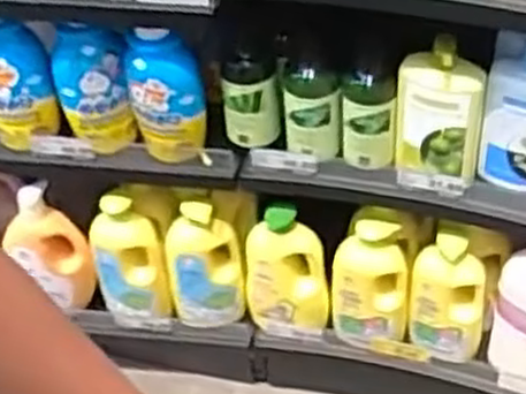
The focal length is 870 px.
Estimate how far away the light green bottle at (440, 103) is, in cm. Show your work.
Edges: (446, 34), (431, 188)
True size ≈ 20.4 cm
Size in pixels = √((446 − 431)² + (188 − 34)²) = 155 px
Depth = focal length × true size ÷ size in pixels = 870 × 20.4 ÷ 155 = 114.5 cm
